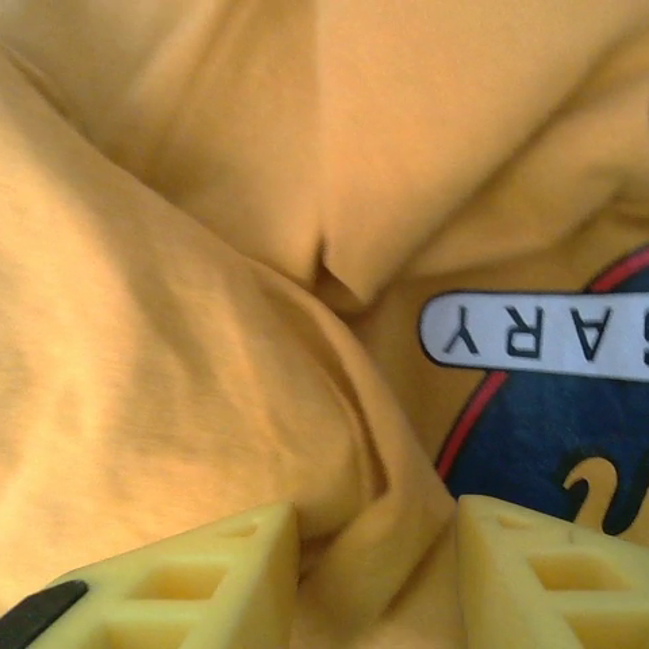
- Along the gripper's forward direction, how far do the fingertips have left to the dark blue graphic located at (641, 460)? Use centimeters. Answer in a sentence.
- The gripper's remaining advance to be level with the dark blue graphic located at (641, 460) is 1.3 centimetres.
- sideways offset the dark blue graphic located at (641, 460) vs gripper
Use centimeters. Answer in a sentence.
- The horizontal offset in the image from the tool tip to the dark blue graphic located at (641, 460) is 5.3 centimetres right.
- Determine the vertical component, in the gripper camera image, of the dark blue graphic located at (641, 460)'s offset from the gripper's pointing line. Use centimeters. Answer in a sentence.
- To line the gripper up with the dark blue graphic located at (641, 460) in its own frame, it must move 0.3 centimetres up.
